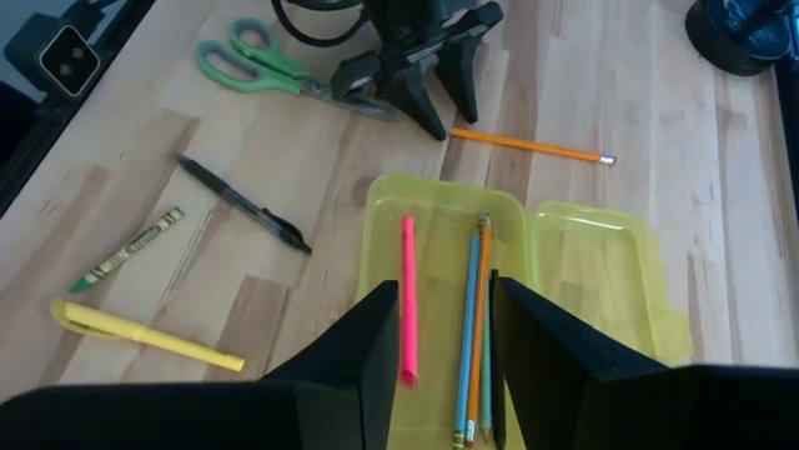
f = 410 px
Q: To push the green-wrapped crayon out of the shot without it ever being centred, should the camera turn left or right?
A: right
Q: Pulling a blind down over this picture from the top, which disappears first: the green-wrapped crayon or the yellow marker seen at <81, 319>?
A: the green-wrapped crayon
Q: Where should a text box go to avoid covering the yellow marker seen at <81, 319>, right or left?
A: right
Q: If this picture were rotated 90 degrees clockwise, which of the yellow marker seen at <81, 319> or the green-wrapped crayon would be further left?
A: the yellow marker
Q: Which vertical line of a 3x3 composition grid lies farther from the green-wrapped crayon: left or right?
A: right
